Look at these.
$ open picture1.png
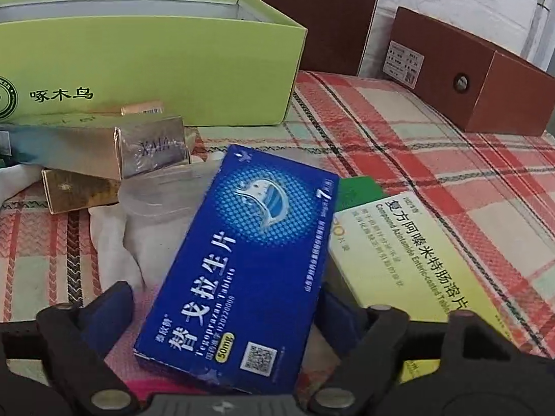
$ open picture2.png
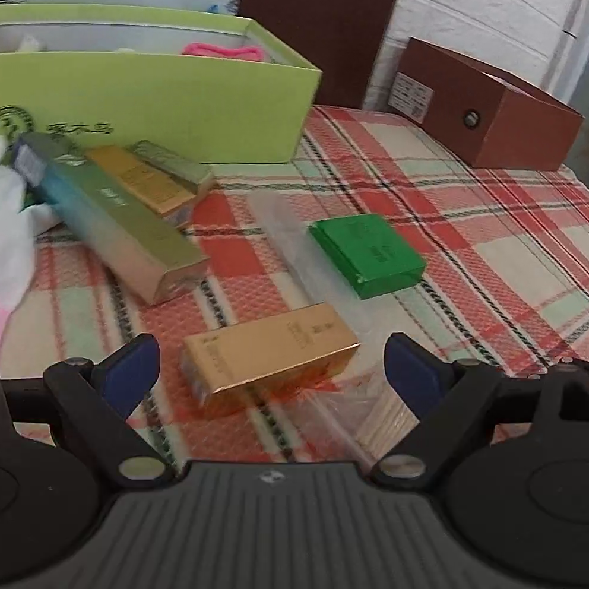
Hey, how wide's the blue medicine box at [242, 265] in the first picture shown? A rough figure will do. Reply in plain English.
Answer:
55 millimetres wide.
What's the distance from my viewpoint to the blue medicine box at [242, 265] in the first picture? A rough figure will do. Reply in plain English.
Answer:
140 millimetres, roughly.
